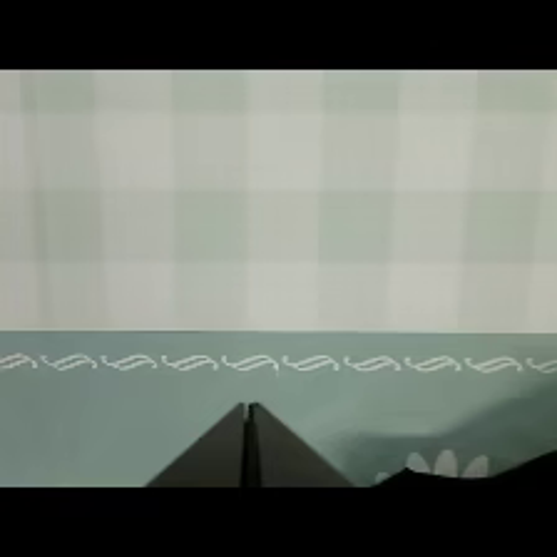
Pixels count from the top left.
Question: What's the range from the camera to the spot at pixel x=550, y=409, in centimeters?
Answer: 35.0 cm, roughly.

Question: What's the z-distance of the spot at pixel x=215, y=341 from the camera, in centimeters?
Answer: Somewhere near 34.3 cm.

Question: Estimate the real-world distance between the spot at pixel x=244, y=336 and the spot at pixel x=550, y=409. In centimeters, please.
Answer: Roughly 19.2 cm.

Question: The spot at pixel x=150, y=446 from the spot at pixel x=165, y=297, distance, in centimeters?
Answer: Estimated: 9.7 cm.

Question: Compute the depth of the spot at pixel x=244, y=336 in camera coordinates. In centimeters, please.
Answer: 34.2 cm.

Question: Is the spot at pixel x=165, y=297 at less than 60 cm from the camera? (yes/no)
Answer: yes

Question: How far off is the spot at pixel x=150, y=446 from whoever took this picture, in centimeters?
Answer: Around 35.9 cm.

